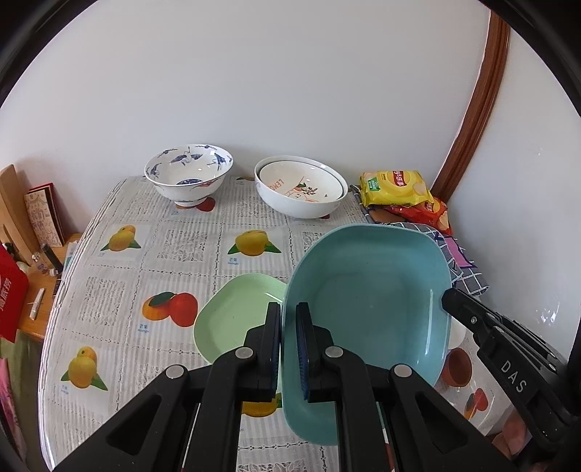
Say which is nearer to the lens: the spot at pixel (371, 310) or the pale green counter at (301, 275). Not in this picture
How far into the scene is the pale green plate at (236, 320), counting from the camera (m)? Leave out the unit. 0.275
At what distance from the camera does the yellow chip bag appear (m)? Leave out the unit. 0.477
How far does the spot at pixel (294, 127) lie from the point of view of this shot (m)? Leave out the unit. 0.467
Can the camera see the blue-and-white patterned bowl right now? Yes
